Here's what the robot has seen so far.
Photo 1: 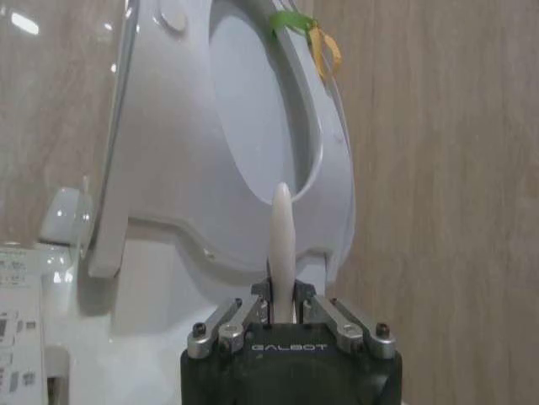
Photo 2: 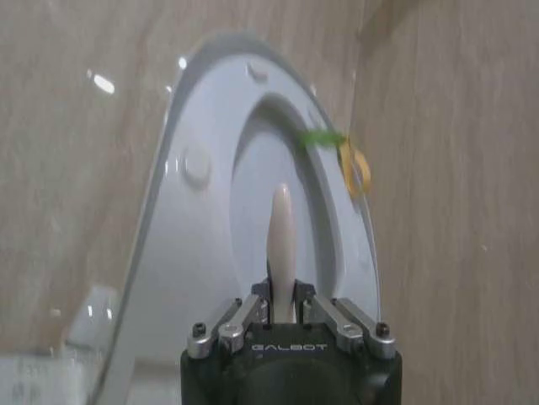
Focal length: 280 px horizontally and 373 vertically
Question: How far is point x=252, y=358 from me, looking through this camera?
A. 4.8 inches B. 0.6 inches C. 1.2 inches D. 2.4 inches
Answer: A

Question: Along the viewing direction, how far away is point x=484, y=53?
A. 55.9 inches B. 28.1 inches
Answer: B

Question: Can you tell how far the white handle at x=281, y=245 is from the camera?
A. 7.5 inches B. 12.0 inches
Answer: A

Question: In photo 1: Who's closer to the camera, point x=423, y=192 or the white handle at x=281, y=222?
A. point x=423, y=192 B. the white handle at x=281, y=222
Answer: B

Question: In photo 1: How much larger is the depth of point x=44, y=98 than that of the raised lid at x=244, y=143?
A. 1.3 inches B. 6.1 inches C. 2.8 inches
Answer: C

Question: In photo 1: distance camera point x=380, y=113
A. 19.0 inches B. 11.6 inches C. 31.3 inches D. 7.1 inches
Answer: C

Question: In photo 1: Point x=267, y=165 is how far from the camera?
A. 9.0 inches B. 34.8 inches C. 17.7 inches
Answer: C

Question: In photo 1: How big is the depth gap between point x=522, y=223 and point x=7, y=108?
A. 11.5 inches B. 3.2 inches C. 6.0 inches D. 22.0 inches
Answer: B

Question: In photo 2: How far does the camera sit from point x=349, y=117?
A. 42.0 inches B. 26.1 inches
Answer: A

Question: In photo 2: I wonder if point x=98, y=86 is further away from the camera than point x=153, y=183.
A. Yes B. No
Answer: A

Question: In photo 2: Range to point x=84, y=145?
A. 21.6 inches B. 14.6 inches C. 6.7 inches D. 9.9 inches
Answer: A

